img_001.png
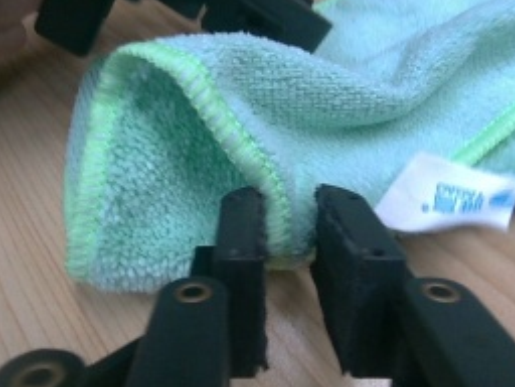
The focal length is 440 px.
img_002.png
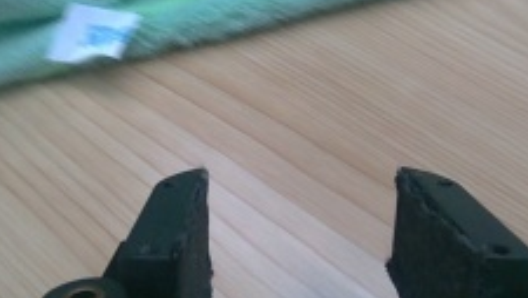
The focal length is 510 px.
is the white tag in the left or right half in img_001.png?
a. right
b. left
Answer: a
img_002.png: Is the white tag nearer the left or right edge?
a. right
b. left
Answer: b
